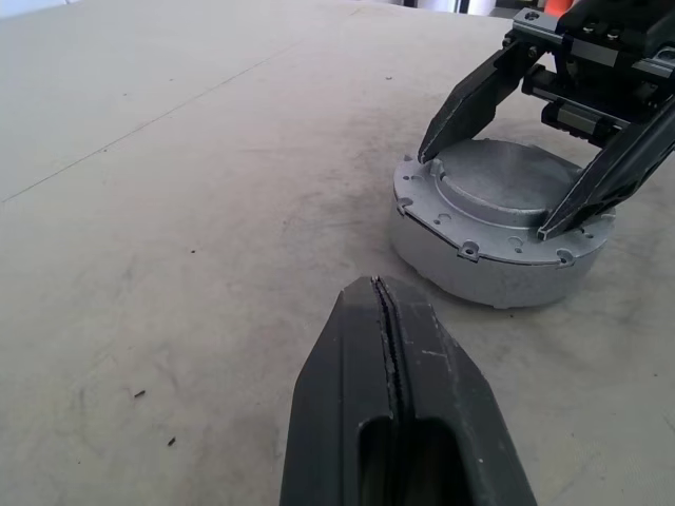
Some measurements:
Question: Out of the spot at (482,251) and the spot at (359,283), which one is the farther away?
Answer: The spot at (482,251)

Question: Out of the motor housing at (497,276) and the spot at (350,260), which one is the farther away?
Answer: The spot at (350,260)

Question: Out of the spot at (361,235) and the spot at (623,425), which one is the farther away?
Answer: The spot at (361,235)

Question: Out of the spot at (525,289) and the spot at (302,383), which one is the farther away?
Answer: The spot at (525,289)

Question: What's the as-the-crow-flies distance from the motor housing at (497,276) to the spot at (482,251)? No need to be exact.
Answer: 0.01 meters

